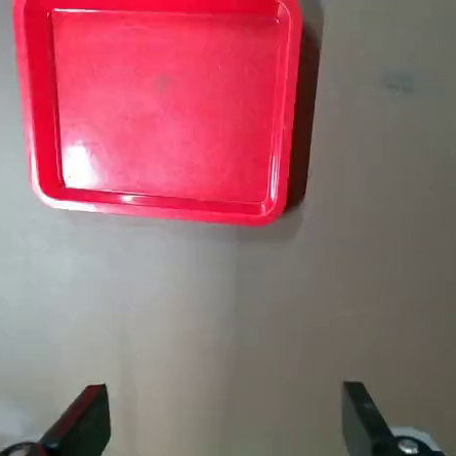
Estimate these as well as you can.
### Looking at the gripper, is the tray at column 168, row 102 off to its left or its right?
That's left.

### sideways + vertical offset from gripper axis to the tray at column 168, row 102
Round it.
Move 0.09 meters to the left and 0.19 meters up.

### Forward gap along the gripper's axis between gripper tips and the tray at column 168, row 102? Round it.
Close to 0.36 meters.

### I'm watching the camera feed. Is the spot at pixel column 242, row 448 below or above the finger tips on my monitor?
The spot at pixel column 242, row 448 appears below the finger tips in the photo.

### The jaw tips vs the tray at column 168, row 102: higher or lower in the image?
In the image, the jaw tips appear lower than the tray at column 168, row 102.

